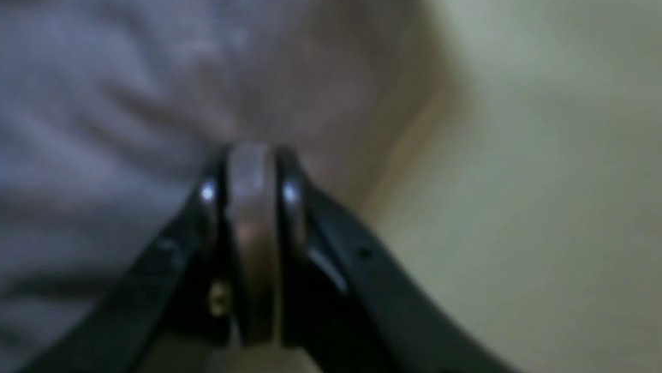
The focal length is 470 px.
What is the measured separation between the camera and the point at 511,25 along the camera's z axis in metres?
0.17

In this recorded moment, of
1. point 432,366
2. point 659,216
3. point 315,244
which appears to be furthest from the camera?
point 659,216

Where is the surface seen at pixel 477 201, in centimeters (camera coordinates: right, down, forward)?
(4.6, 0.5, 15.9)

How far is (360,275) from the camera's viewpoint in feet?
0.25

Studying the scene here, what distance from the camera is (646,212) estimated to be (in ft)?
0.51

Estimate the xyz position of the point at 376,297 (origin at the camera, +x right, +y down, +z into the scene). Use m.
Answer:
(0.007, 0.017, 0.071)

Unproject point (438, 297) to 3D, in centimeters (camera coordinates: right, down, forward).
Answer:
(3.3, 3.6, 15.3)

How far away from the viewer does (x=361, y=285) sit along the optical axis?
0.07 m

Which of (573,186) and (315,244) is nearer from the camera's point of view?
(315,244)

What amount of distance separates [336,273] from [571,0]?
0.14 m

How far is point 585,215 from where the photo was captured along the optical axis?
6.11 inches

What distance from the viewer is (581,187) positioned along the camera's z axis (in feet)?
0.52

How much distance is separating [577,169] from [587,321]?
0.05 m

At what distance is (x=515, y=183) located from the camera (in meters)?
0.16

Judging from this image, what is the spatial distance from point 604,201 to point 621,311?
33 mm

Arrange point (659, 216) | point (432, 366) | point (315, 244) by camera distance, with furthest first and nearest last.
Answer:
point (659, 216) → point (315, 244) → point (432, 366)

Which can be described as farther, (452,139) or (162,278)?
(452,139)

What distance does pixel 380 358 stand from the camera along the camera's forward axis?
0.211ft

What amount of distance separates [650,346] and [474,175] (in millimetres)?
70

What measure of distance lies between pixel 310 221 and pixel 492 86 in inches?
3.96

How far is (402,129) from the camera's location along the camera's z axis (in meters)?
0.17

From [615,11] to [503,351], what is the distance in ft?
0.37

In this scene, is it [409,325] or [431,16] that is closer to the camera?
[409,325]
